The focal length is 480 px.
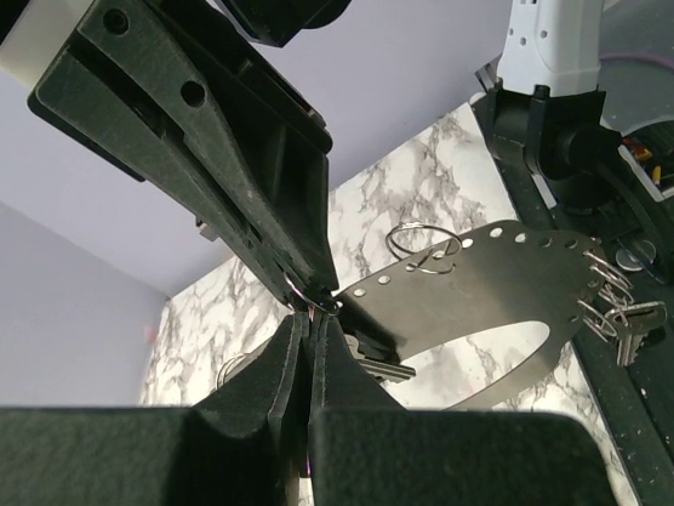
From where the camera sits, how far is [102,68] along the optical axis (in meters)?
0.165

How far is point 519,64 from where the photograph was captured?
375 mm

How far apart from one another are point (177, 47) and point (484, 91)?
2.066ft

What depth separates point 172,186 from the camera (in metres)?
0.167

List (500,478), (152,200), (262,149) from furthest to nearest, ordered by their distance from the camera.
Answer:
(152,200) → (262,149) → (500,478)

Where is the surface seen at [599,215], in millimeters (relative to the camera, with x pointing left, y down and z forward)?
(-244, -35, 442)

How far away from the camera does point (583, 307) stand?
6.85 inches

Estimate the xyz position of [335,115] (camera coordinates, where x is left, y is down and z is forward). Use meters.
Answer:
(0.003, -0.209, 0.733)

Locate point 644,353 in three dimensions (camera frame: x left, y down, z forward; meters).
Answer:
(-0.238, 0.078, 0.364)

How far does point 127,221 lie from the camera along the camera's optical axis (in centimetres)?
86.5

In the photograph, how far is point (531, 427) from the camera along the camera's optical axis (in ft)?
0.109

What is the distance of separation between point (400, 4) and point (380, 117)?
0.532 feet

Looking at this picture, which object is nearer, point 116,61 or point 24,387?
point 116,61

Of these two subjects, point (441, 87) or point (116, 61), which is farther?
point (441, 87)

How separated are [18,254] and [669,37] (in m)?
0.966

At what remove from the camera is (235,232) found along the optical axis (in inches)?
6.30

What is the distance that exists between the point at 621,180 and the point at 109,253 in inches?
33.73

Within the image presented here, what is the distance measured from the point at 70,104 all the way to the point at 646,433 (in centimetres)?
40.2

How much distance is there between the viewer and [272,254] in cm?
15.8

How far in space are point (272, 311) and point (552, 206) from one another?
41.6cm

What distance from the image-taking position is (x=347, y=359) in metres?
0.107

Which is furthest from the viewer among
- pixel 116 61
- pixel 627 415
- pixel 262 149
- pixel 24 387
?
pixel 24 387

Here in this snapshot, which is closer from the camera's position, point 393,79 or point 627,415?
point 627,415
